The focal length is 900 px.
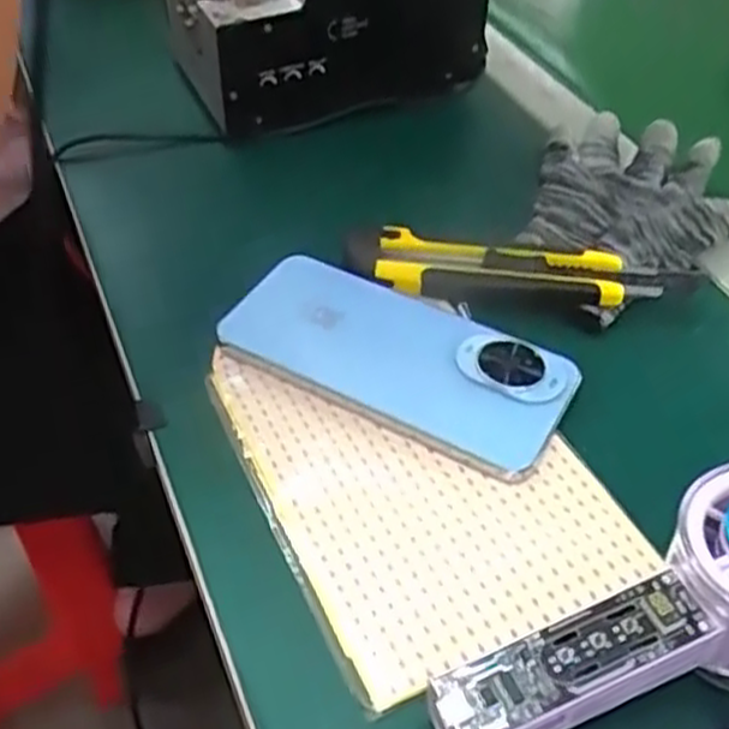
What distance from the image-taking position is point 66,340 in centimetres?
60.1

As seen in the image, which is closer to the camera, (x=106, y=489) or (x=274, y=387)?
(x=274, y=387)

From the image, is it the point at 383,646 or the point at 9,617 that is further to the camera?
the point at 9,617

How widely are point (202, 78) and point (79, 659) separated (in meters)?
0.681

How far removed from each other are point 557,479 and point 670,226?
18.1 centimetres

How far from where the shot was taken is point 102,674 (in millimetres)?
978

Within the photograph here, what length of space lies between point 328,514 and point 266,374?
8.2cm

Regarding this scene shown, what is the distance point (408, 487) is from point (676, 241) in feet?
0.700

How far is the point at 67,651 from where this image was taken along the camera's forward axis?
97.3 cm

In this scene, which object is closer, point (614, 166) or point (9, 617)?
point (614, 166)

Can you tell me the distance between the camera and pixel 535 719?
0.285 m

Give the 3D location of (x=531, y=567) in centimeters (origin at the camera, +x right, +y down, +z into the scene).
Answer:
(6.4, 7.7, 35.2)

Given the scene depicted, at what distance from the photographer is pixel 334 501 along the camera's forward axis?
36.7 centimetres

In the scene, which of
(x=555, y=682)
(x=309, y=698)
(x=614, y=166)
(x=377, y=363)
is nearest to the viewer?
(x=555, y=682)

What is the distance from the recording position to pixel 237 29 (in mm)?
505

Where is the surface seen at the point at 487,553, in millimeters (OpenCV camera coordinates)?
(47, 73, 355)

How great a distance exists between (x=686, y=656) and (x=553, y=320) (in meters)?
0.185

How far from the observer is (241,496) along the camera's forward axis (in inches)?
14.62

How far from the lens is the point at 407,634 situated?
13.02 inches

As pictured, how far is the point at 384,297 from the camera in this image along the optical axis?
446mm

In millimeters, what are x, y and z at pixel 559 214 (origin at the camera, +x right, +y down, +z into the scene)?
(107, -83, 496)

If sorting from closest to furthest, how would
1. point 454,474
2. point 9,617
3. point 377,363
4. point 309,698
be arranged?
point 309,698 → point 454,474 → point 377,363 → point 9,617

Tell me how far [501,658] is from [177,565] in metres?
0.720
